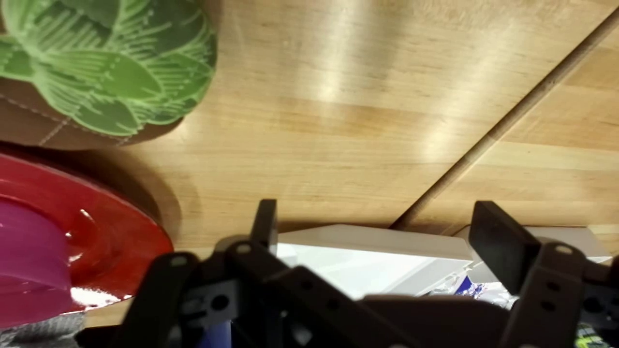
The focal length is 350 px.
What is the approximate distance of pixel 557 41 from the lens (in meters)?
0.182

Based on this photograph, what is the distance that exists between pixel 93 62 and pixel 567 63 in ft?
0.769

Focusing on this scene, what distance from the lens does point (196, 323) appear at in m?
0.108

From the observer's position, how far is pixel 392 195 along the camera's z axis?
288mm

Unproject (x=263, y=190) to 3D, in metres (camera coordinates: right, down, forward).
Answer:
(-0.033, 0.011, 0.249)

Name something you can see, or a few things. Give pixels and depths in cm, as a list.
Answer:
- red plate [113,237]: 24.0 cm

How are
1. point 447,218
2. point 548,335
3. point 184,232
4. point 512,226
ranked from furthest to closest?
point 447,218 → point 184,232 → point 512,226 → point 548,335

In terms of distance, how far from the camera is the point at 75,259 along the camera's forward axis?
264mm

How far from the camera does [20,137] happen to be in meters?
0.135

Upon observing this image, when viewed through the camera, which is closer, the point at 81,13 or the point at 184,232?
the point at 81,13

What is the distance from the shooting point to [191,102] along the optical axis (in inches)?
5.29

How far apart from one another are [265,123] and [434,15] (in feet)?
0.319

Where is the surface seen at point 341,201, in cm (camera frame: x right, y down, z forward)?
(2.5, 2.2, 28.1)

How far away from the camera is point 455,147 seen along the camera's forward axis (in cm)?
24.5

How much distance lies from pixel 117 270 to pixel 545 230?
1.453 ft

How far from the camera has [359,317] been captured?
0.077 m

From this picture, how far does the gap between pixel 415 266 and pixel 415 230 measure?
0.075 meters

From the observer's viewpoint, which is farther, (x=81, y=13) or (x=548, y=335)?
(x=81, y=13)
